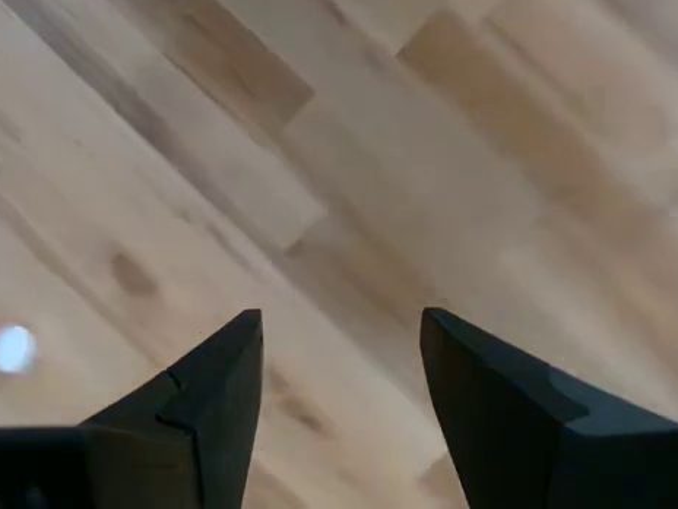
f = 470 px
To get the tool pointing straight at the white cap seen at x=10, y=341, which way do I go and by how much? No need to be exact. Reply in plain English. To point right at the white cap seen at x=10, y=341, I need to shift 18 centimetres to the left and 9 centimetres down.
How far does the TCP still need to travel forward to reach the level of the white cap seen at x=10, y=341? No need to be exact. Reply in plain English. Depth-wise, along the approach, the white cap seen at x=10, y=341 lies in front of the fingers by 14 centimetres.
